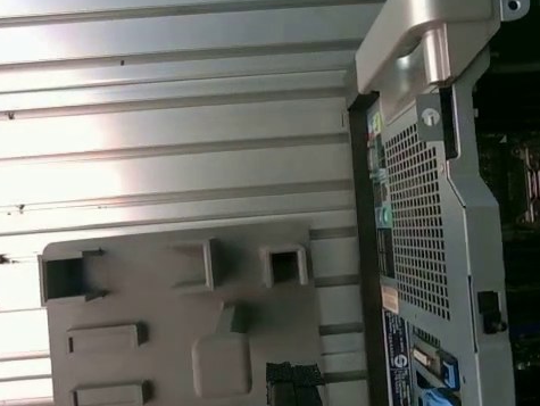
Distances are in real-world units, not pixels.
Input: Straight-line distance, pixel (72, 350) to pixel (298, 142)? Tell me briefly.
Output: About 247 millimetres, straight-line.
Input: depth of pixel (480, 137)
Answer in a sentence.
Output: That's 365 millimetres.
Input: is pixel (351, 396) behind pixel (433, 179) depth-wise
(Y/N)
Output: Y
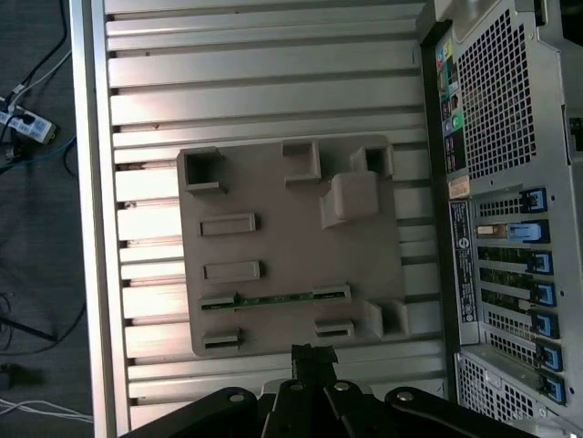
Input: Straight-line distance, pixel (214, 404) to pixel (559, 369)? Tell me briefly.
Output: About 231 millimetres, straight-line.
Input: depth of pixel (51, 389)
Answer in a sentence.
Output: That's 1159 millimetres.
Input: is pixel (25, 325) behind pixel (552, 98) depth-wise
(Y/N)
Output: Y
